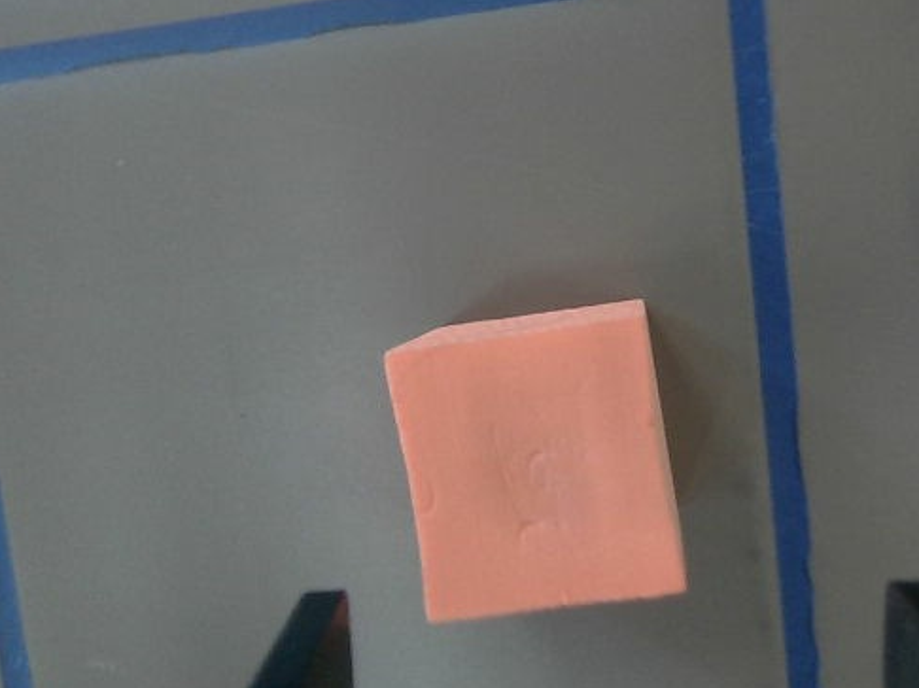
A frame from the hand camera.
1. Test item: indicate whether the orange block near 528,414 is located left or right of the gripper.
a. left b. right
a.
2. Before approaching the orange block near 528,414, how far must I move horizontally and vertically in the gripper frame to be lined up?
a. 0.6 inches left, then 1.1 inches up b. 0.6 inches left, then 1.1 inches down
a.
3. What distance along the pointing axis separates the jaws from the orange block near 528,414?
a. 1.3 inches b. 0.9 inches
a.
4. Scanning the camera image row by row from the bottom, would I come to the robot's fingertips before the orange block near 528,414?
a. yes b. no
a.
